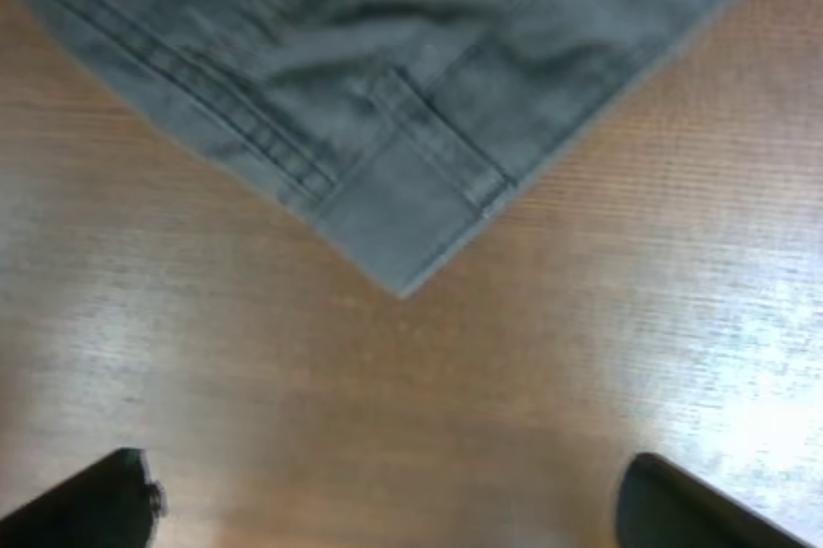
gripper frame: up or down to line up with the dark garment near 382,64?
up
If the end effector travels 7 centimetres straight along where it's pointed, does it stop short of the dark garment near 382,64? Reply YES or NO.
YES
